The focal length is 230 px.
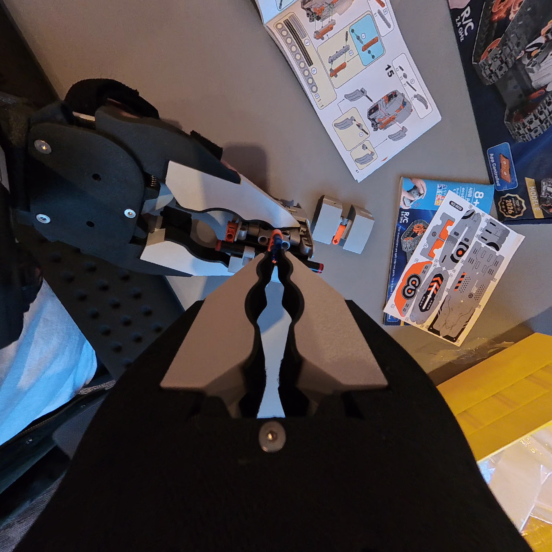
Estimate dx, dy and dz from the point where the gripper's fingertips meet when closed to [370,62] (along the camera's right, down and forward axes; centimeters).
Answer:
(10.5, -22.0, 10.0)

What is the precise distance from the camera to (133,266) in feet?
0.55

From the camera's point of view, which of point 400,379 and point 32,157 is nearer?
point 400,379

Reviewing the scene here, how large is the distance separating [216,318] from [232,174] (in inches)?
3.61

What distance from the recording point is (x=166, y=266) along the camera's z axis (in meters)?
0.17

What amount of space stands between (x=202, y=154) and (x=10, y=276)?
0.10 meters

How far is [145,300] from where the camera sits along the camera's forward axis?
245 mm

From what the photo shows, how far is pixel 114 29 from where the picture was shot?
0.732 ft

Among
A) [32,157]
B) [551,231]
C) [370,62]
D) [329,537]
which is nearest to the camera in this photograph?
[329,537]

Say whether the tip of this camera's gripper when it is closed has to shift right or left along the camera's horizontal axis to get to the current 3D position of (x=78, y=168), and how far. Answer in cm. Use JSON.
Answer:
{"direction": "left", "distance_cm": 9.6}

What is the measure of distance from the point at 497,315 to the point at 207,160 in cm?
41.8

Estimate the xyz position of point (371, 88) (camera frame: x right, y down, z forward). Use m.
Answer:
(0.106, -0.209, 0.259)

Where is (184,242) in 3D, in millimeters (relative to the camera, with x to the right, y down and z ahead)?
(-65, -24, 164)

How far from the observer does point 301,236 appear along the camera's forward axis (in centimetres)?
18.2

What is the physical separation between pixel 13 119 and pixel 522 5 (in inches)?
15.15

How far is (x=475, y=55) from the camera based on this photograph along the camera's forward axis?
0.25 meters

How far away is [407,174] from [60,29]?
0.38m

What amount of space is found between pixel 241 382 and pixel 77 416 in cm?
47.1

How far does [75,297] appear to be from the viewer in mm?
235

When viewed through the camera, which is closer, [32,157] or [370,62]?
[32,157]

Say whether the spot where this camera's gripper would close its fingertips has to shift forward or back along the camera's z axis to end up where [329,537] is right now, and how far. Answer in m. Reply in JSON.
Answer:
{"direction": "back", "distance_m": 0.115}

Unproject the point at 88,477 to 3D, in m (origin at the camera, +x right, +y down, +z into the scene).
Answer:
(-0.038, 0.041, 0.047)

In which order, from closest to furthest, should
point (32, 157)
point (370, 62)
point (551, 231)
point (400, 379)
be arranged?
point (400, 379)
point (32, 157)
point (370, 62)
point (551, 231)

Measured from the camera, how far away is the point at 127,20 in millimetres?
223

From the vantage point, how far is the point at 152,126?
11.2 cm

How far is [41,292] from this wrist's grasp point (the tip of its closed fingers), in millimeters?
278

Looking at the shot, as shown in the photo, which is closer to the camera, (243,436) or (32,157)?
(243,436)
